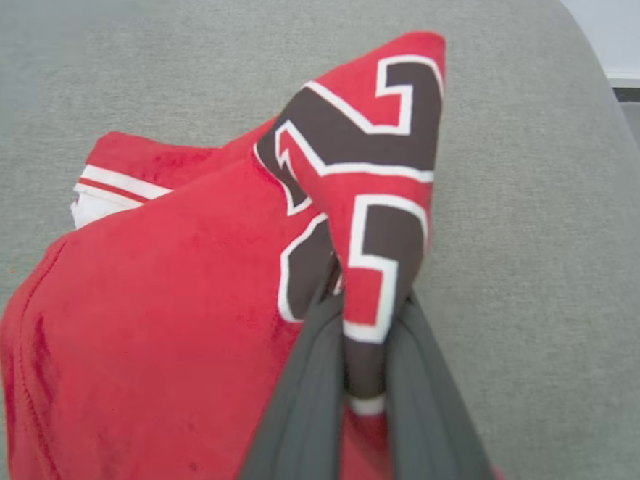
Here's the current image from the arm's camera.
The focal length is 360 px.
[INFO] real distance point 98,147 to point 86,446: 17 cm
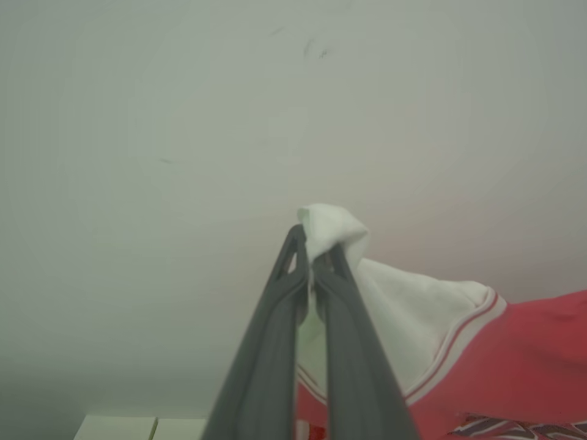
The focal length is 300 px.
[INFO] real distance point 189,253 to the plain pale wall at 120,123: 13 cm
